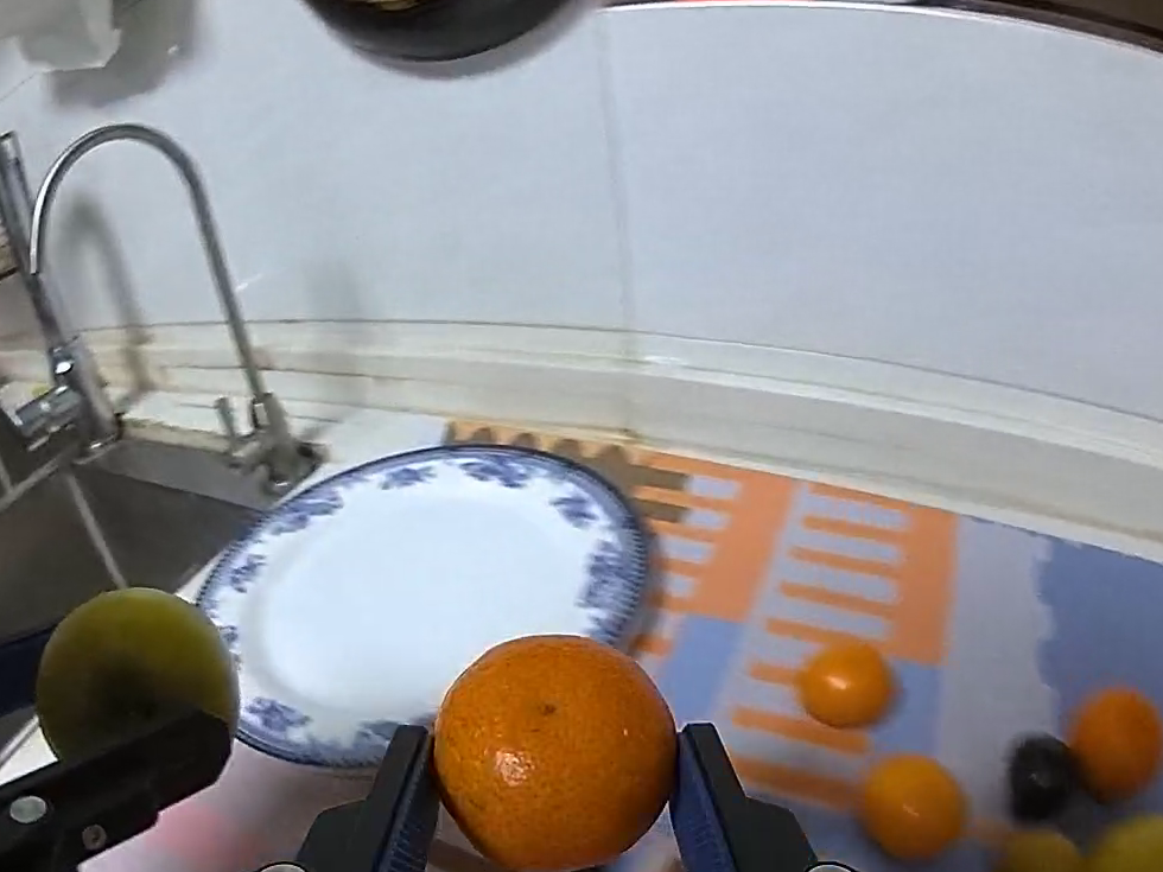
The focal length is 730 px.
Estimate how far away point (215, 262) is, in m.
0.38
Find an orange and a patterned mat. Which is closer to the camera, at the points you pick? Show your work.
Orange: at (554, 762), depth ~ 10.5 cm
Patterned mat: at (837, 548), depth ~ 32.5 cm
Depths: 10.5 < 32.5
Closer to the camera: orange
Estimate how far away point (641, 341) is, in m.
0.40
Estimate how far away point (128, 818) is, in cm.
11.1
